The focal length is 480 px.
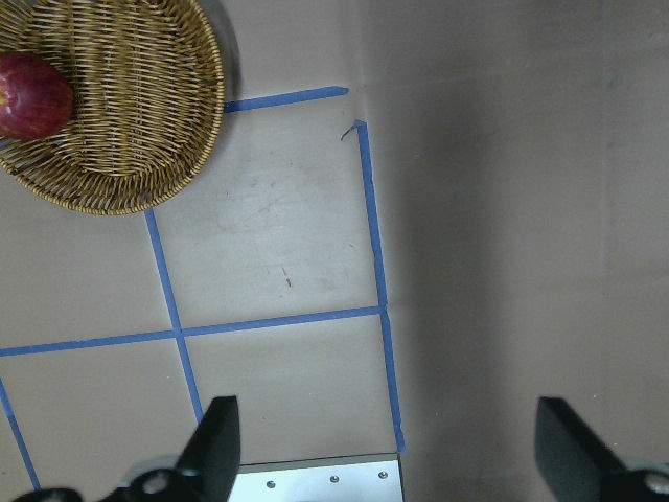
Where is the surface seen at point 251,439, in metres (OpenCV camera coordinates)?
(-0.106, 0.229, 0.583)

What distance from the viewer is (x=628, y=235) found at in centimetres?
50.7

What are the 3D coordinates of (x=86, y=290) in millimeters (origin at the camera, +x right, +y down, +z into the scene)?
(-282, 45, 539)

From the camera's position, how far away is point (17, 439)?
59.1 centimetres

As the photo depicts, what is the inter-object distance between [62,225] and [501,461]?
1.873ft

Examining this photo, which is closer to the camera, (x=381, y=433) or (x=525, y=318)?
(x=525, y=318)

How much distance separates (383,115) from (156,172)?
23.7 centimetres

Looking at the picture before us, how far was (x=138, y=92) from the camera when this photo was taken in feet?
1.560

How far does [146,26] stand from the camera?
1.506 ft

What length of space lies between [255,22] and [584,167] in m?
0.357

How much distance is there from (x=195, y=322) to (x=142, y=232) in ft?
0.378

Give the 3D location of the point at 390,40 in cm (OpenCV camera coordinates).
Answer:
(4.9, -20.2, 46.5)

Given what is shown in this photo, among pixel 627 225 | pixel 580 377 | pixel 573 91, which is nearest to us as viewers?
pixel 573 91

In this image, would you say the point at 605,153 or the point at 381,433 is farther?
the point at 381,433

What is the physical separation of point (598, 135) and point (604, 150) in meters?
0.016

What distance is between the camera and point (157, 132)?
1.594 feet

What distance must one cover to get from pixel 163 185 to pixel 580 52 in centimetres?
42.7

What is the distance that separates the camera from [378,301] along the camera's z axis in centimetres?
53.3

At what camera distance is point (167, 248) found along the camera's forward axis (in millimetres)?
524

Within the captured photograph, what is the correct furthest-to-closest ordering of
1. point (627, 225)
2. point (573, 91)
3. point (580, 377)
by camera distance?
point (580, 377)
point (627, 225)
point (573, 91)

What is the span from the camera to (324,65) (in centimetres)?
47.2

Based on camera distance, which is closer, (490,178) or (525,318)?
(490,178)

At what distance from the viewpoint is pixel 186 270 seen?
1.740 ft
